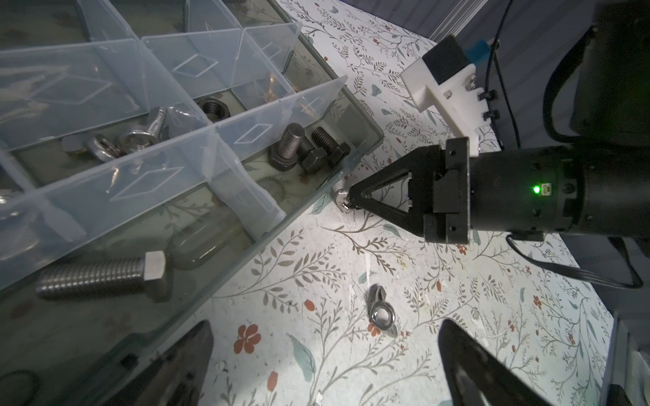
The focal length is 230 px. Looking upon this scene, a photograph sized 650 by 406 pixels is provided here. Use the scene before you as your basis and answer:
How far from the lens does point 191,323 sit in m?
0.135

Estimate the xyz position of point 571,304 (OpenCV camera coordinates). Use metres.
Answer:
(0.418, 0.161, 0.385)

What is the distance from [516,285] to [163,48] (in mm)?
461

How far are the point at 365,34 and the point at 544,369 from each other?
53.7 cm

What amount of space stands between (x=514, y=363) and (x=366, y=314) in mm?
210

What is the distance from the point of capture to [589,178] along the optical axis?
0.125 meters

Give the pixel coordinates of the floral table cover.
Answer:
(457, 316)

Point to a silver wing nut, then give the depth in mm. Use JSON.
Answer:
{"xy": [381, 311], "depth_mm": 197}

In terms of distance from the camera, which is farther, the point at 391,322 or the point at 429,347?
the point at 429,347

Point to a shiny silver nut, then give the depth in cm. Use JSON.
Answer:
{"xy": [340, 196], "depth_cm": 22.1}

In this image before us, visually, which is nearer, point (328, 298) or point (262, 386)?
point (262, 386)

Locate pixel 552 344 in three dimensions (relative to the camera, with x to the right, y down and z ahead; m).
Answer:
(0.310, 0.181, 0.310)

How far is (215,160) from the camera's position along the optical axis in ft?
0.460

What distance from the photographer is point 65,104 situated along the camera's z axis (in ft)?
0.410

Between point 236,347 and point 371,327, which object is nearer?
point 236,347

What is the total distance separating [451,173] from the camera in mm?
147

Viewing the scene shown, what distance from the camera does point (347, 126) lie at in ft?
0.797

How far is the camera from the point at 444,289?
0.823ft

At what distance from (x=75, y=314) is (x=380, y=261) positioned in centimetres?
21.0

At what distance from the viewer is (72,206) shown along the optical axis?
3.75 inches
